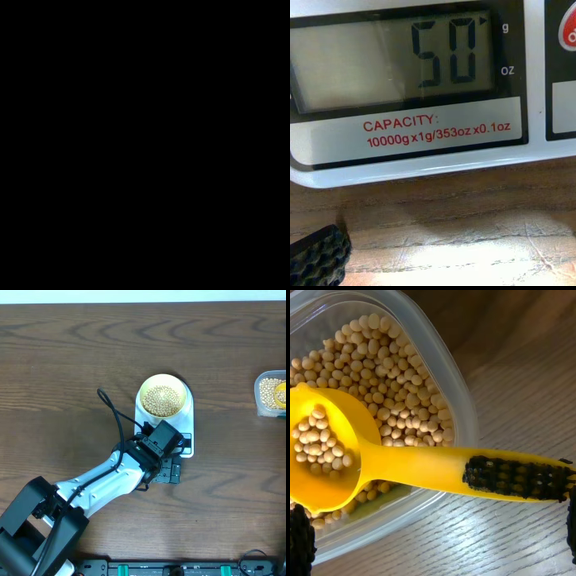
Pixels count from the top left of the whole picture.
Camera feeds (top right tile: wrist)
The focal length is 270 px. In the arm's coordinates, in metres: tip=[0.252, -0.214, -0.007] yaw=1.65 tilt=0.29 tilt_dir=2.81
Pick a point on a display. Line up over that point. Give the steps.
Display: at (386, 67)
Going straight down, the gripper lands at: (469, 233)
Gap right in the image ≈ -0.024 m
Gap up in the image ≈ 0.058 m
Image right, in the arm's axes = (cos(yaw), sin(yaw)) = (cos(1.65), sin(1.65)) = (-0.079, 0.997)
Image up, in the arm's axes = (-sin(yaw), cos(yaw)) = (-0.997, -0.079)
Move = gap right × image right + gap up × image up = -0.024 × (-0.079, 0.997) + 0.058 × (-0.997, -0.079) = (-0.056, -0.029) m
Goal = tip + move = (0.252, -0.214) + (-0.056, -0.029) = (0.196, -0.243) m
Length of the move = √((-0.056)² + (-0.029)²) = 0.063 m
Lined up before the move (within 0.02 m)? 0.063 ≥ 0.02, so no
